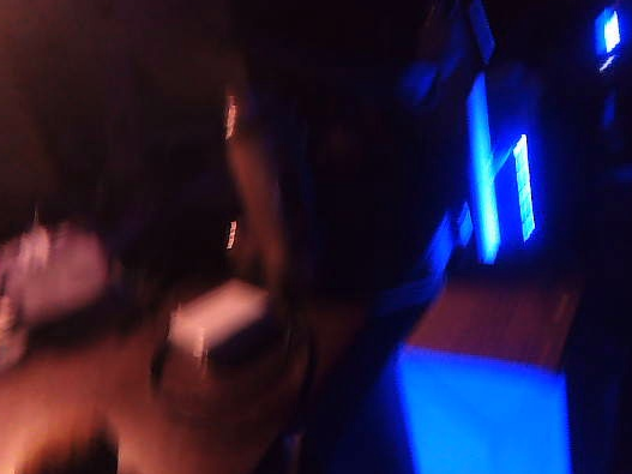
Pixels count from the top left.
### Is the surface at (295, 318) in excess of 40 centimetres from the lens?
yes

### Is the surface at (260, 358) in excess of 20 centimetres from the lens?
yes

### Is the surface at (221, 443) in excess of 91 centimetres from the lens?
no

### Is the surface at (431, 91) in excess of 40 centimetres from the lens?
yes

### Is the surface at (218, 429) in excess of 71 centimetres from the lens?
no

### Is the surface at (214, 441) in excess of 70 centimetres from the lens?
no

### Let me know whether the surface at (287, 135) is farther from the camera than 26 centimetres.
yes

